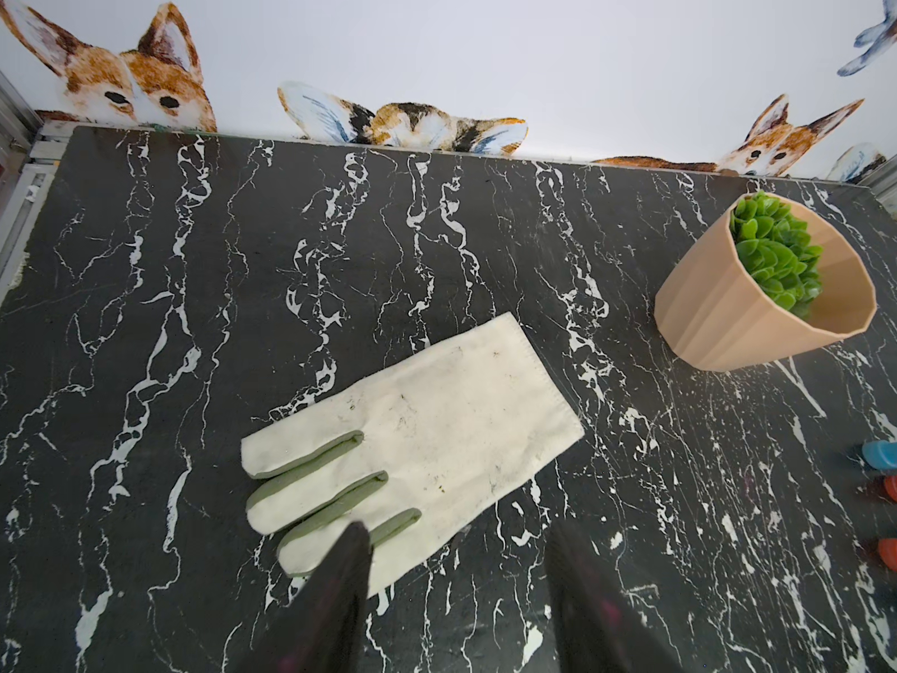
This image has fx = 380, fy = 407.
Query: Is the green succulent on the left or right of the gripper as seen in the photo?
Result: right
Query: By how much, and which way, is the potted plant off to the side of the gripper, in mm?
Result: right 249 mm
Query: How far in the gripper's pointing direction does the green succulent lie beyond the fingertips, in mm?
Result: 236 mm
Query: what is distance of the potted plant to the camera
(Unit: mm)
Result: 306 mm
